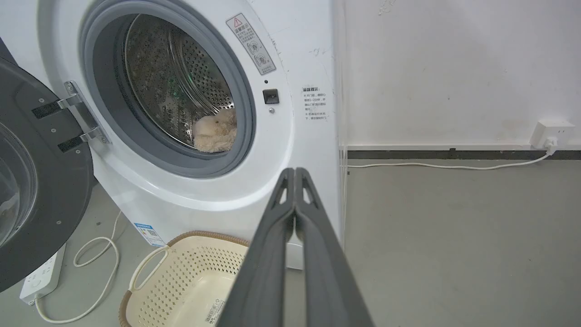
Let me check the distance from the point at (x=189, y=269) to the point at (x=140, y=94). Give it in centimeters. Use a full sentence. The direct distance between the point at (x=189, y=269) and the point at (x=140, y=94) works out to 47.4 cm.
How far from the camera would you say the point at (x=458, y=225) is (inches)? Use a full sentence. The point at (x=458, y=225) appears at a camera distance of 26.3 in.
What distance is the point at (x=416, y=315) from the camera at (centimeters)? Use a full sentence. The estimated depth of the point at (x=416, y=315) from the camera is 50.6 cm.
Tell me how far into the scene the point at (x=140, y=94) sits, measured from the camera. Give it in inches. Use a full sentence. The point at (x=140, y=94) is at a depth of 20.8 in.
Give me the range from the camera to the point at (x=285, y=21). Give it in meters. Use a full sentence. The range from the camera to the point at (x=285, y=21) is 0.270 m.
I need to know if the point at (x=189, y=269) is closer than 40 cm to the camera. No
